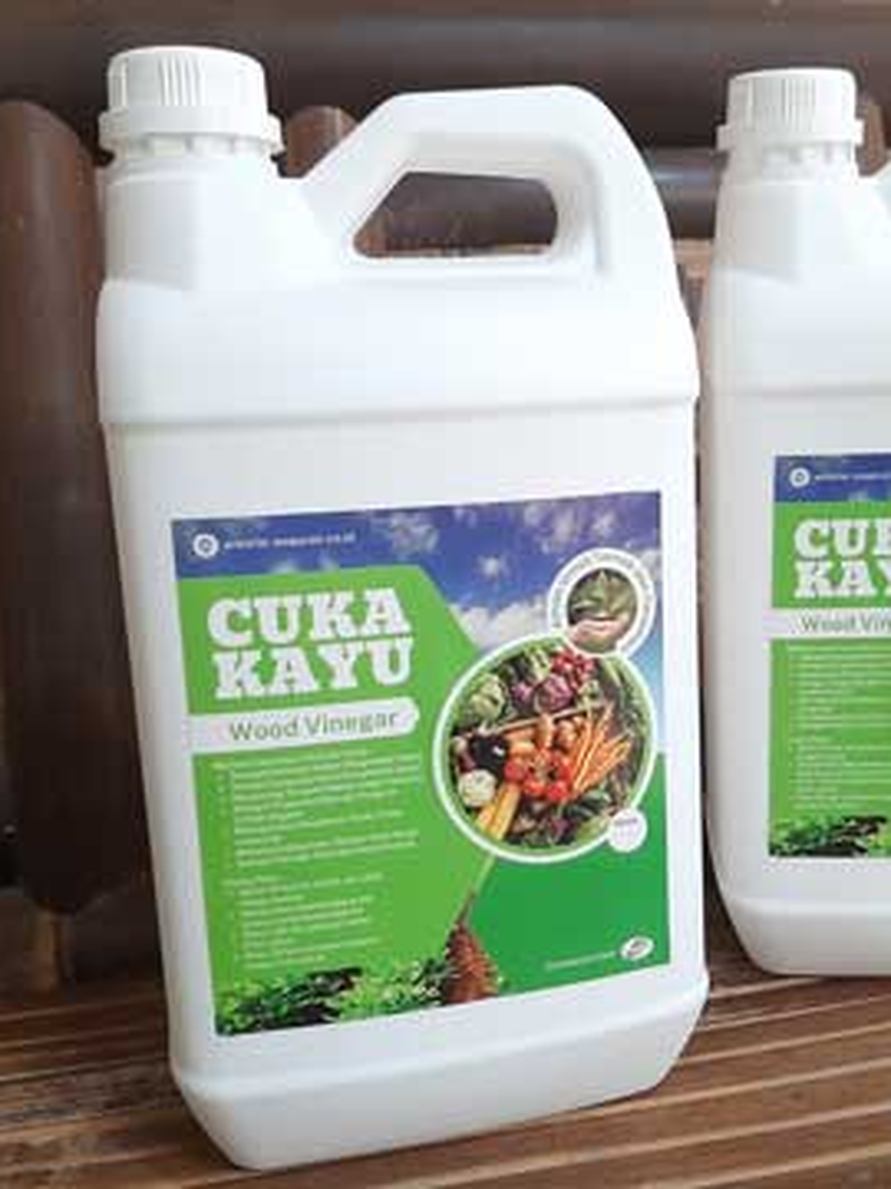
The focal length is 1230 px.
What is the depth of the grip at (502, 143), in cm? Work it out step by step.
Edge pixels: (287, 183), (655, 183)
Actual size ≈ 11.8 cm
Size in pixels = 655 - 287 = 368 px
Distance = focal length * actual size / size in pixels = 1230 * 11.8 / 368 = 39.4 cm
